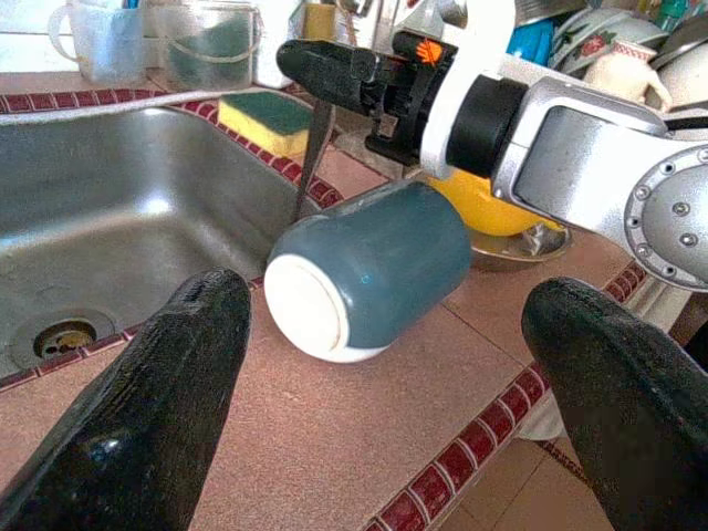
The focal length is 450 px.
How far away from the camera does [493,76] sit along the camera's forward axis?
0.209m

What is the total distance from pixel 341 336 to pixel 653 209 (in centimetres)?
14.2

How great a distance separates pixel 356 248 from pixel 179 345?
0.476 feet

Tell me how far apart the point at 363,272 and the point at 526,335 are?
0.363 feet

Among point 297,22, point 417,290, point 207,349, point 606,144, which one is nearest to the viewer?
point 207,349

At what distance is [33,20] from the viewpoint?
0.452 meters

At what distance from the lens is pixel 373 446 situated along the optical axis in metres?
0.214

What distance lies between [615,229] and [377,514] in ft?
0.518

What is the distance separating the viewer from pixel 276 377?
23.2 centimetres

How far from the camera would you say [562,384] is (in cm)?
8.7

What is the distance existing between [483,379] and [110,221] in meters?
0.466

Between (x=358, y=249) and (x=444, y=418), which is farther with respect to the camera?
(x=444, y=418)

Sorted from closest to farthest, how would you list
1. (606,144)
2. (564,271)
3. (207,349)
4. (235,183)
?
1. (207,349)
2. (606,144)
3. (564,271)
4. (235,183)

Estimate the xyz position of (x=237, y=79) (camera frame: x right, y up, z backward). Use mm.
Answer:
(-140, 212, -516)

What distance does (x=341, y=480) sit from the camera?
19.8 centimetres

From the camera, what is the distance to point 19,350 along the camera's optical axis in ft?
1.301

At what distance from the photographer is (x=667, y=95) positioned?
0.653m

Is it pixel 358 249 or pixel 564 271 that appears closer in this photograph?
pixel 358 249

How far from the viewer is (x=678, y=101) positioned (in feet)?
2.152

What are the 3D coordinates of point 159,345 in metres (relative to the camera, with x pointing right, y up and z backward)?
(-0.031, -0.013, -0.069)

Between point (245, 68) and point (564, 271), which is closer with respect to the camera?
point (564, 271)

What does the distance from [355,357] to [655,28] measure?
0.768 m

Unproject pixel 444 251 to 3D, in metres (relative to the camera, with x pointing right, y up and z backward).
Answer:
(0.045, 0.006, -0.234)
